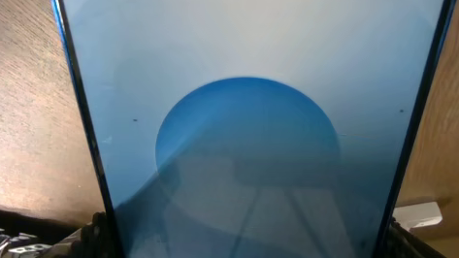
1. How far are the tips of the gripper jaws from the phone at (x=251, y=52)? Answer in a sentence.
Measured at the fingertips, my distance to the phone is 5.8 centimeters.
